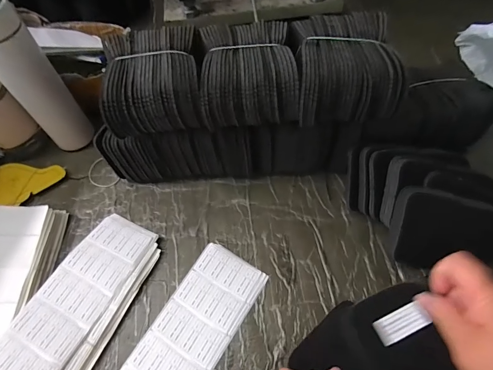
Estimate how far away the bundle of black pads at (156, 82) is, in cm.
39.5
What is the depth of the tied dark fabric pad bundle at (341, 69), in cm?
38.6
